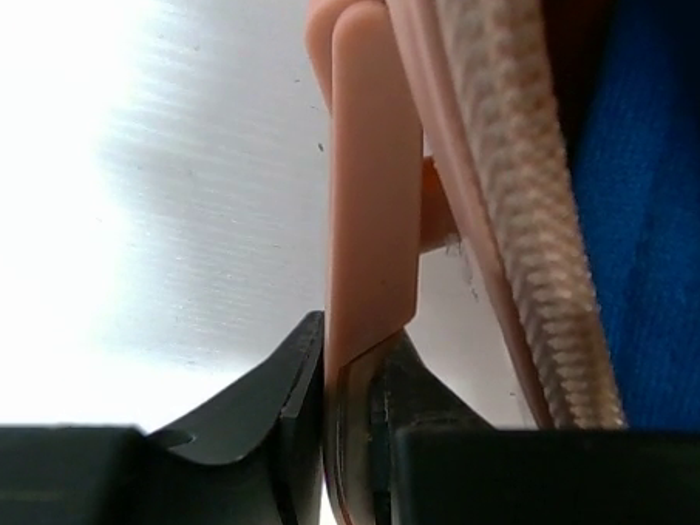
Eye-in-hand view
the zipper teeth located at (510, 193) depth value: 8.0 cm
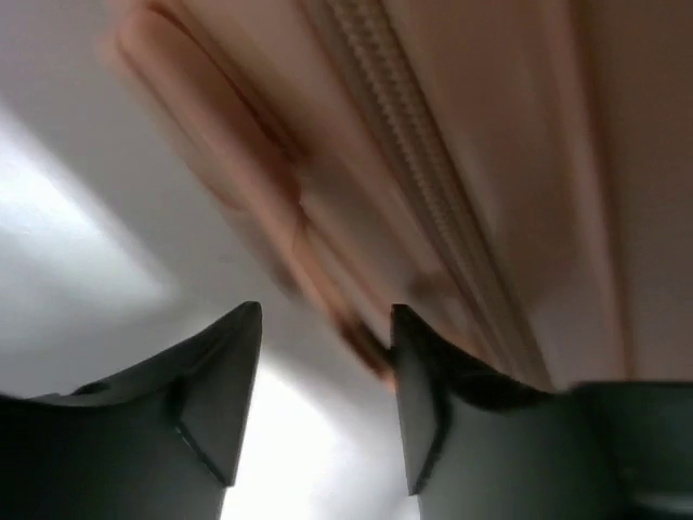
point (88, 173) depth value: 13.8 cm
